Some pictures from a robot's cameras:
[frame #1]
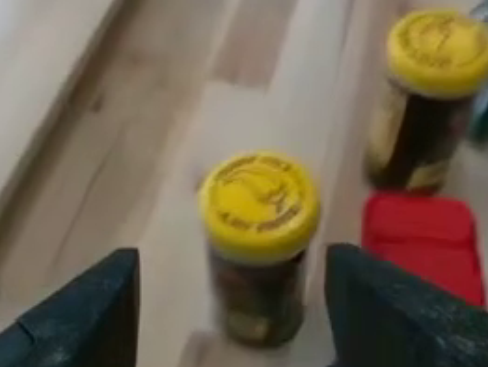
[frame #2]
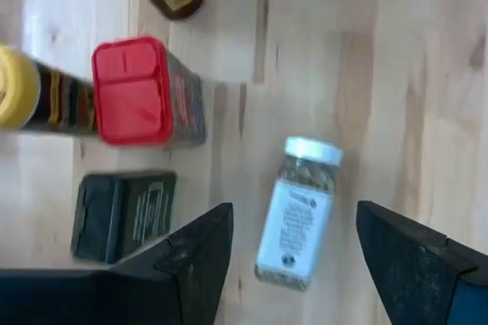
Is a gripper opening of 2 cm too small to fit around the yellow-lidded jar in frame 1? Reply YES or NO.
YES
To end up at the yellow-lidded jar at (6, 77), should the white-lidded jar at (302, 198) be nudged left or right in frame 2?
left
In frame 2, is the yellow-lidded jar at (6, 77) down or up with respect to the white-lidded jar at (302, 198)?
up
